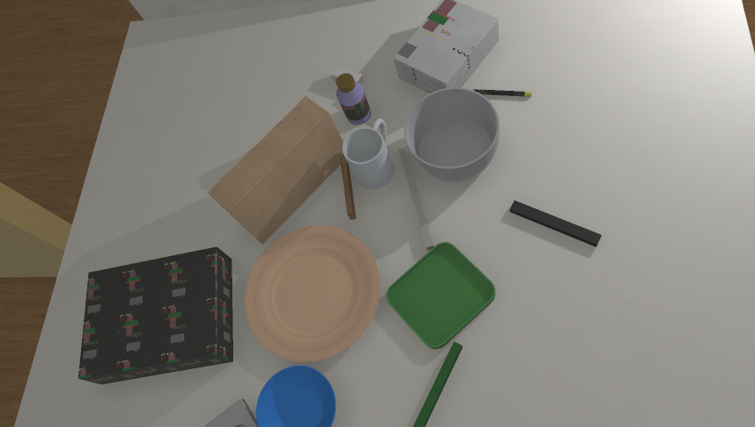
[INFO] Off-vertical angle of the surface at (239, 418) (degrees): 90
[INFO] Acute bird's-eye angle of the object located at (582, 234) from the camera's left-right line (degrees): 30
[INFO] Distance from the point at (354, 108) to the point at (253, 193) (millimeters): 242
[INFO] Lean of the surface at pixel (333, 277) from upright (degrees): 90
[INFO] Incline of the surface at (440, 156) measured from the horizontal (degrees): 0
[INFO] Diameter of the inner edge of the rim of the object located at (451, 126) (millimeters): 143
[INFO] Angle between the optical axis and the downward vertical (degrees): 27
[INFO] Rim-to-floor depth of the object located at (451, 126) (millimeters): 69
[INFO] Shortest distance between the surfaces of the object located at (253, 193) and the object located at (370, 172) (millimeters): 25
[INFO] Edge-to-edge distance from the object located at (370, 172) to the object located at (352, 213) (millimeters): 9
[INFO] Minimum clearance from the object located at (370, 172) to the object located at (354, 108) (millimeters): 53
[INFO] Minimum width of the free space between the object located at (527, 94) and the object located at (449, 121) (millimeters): 48
